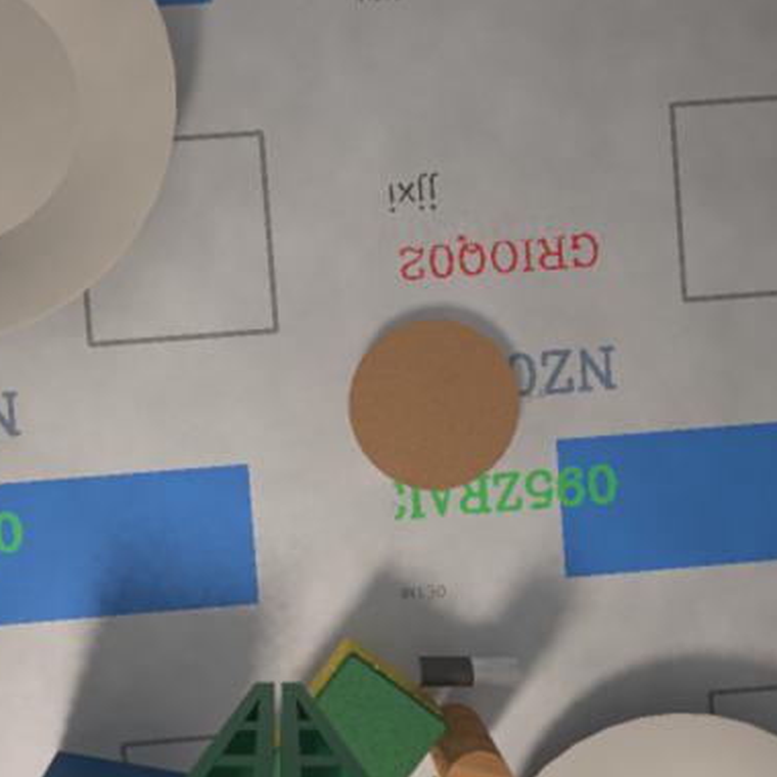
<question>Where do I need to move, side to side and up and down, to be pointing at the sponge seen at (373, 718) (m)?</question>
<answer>Needs 0.045 metres right and 0.100 metres down to point at the sponge seen at (373, 718).</answer>
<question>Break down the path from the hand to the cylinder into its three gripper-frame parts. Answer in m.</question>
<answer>0.087 metres right, 0.112 metres down and 0.185 metres forward, gripper frame.</answer>
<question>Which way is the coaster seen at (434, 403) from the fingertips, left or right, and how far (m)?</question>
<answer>It comes to 0.079 metres right.</answer>
